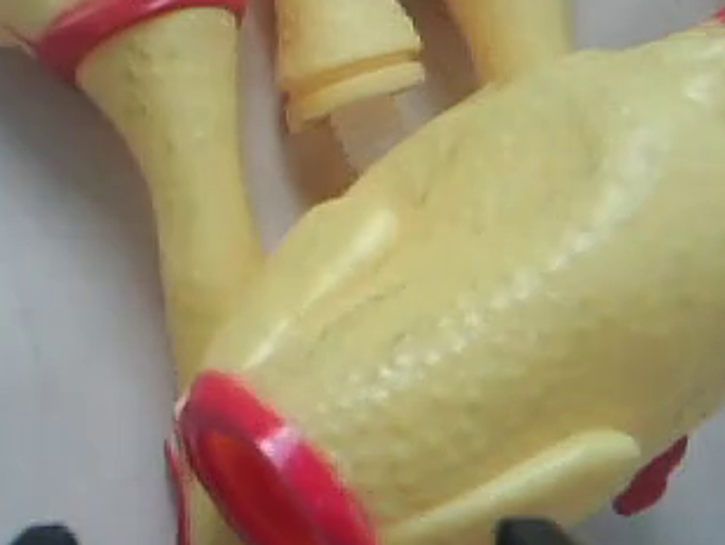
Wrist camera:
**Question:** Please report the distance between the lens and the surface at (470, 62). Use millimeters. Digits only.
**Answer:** 338

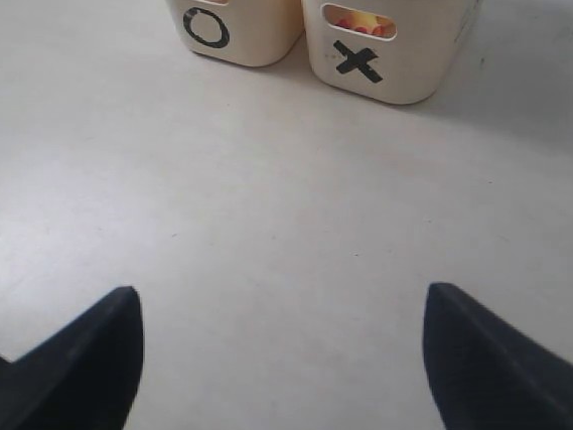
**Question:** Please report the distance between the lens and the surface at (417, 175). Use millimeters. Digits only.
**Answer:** 499

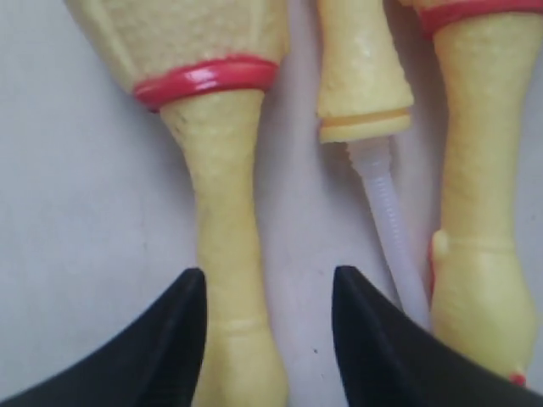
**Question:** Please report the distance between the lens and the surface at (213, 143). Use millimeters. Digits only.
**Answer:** 141

